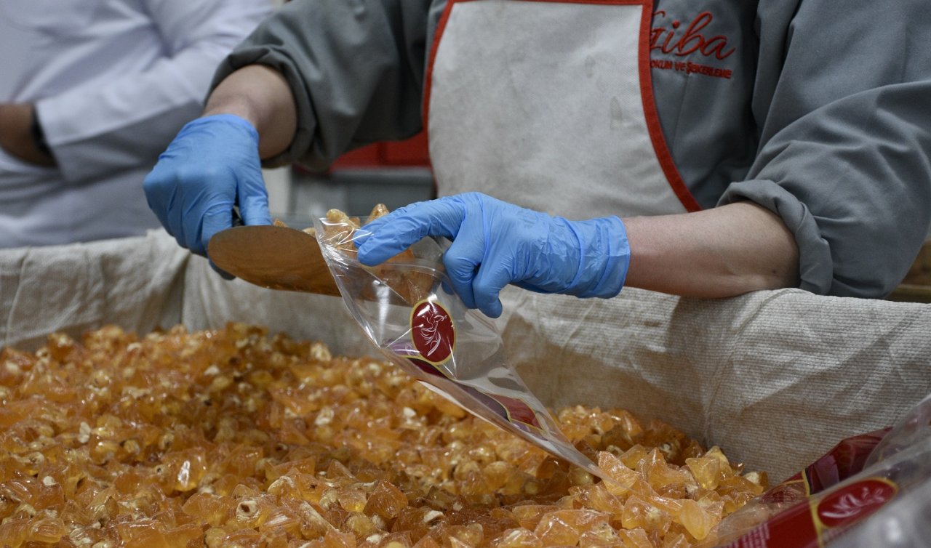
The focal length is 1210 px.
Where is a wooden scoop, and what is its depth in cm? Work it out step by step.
Location: (273, 258)
Opposite edges: (210, 241), (335, 281)
Size in the image = √((335 - 210)² + (281 - 241)²) = 131 px
Actual size ≈ 11.3 cm
Distance from the camera = focal length · actual size / size in the image = 1210 · 11.3 / 131 = 104.4 cm
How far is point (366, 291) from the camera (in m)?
0.953
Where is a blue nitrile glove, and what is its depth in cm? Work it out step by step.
Location: (506, 248)
Opposite edges: (365, 230), (629, 262)
Size in the image = √((629 - 365)² + (262 - 230)²) = 266 px
Actual size ≈ 21.7 cm
Distance from the camera = focal length · actual size / size in the image = 1210 · 21.7 / 266 = 98.7 cm
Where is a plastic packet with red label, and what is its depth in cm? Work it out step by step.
Location: (439, 335)
Opposite edges: (316, 221), (601, 474)
Size in the image = √((601 - 316)² + (474 - 221)²) = 381 px
Actual size ≈ 30.0 cm
Distance from the camera = focal length · actual size / size in the image = 1210 · 30.0 / 381 = 95.3 cm
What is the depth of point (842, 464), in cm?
86.3
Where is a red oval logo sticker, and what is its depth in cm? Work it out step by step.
Location: (854, 501)
Opposite edges: (818, 517), (894, 485)
Size in the image = √((894 - 818)² + (517 - 485)²) = 82 px
Actual size ≈ 5.0 cm
Distance from the camera = focal length · actual size / size in the image = 1210 · 5.0 / 82 = 73.8 cm
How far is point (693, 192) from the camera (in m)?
1.202
